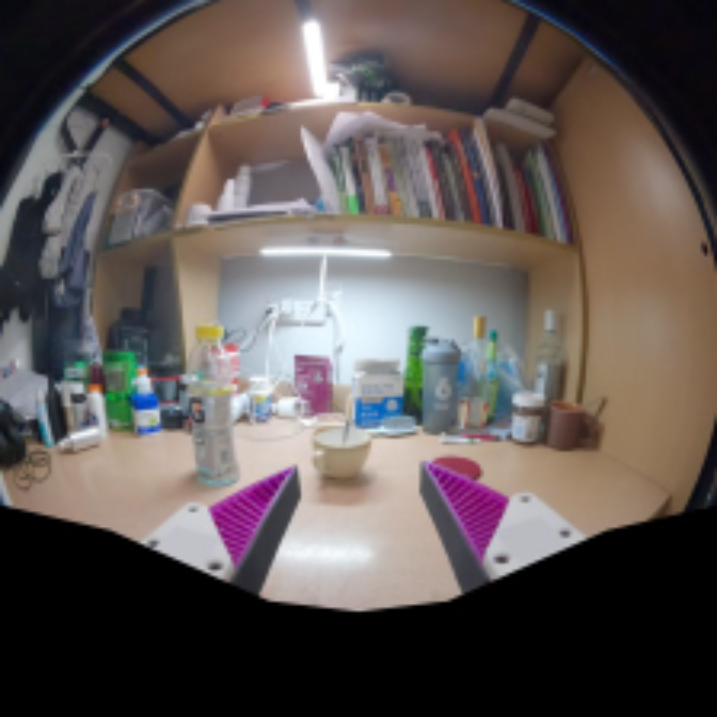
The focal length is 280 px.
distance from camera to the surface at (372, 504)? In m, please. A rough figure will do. Depth: 0.35 meters.
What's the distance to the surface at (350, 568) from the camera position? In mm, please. 223 millimeters, roughly.
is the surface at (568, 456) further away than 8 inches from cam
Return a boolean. true
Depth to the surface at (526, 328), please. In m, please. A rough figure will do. It's about 0.81 meters away.
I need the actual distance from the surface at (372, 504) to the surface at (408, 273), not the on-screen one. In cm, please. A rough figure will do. I'd say 72 centimeters.
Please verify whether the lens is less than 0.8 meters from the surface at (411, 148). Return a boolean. true
